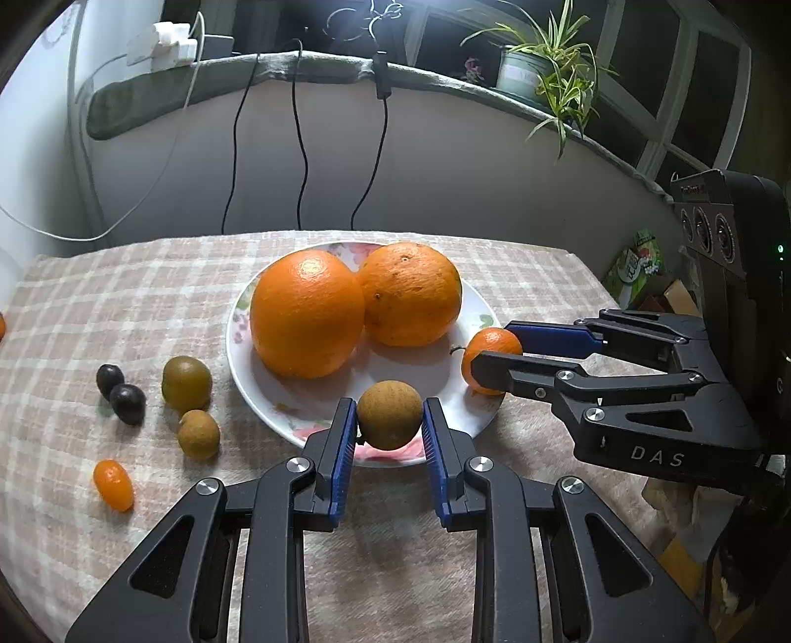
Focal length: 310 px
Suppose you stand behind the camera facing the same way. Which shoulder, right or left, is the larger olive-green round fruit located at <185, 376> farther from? right
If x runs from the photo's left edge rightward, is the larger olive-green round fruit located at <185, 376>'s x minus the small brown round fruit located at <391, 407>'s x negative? yes
